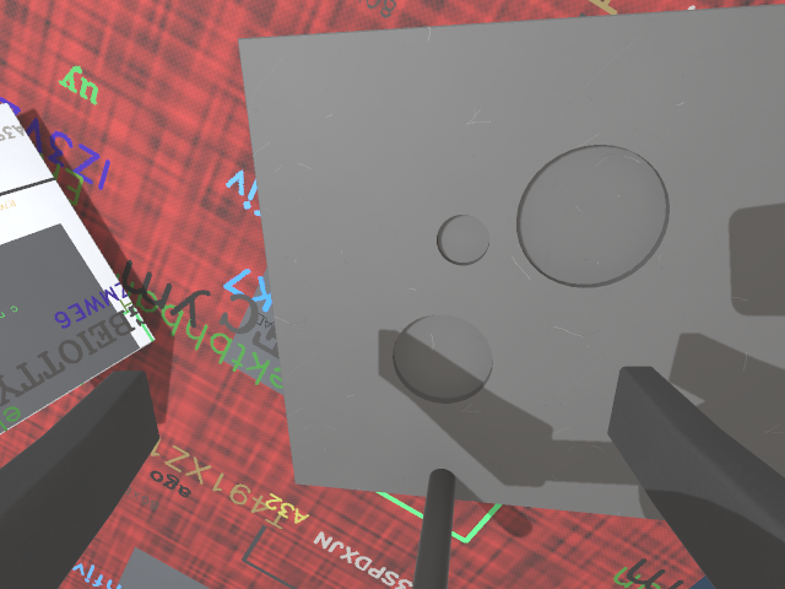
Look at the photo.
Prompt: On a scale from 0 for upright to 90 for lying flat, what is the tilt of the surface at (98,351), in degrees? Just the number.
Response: 23

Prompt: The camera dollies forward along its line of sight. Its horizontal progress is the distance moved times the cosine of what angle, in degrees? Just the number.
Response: 67

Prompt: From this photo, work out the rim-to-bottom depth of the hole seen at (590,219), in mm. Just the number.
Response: 4

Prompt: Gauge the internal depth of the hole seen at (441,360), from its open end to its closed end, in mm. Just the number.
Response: 4

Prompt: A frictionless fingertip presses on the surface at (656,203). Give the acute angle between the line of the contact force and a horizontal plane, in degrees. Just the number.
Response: 90

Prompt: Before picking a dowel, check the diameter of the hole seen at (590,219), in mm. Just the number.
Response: 52

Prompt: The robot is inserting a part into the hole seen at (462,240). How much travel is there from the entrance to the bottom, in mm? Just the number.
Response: 4

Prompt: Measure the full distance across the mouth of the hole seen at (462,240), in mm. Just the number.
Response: 20

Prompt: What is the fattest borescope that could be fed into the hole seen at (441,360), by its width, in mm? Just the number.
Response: 42

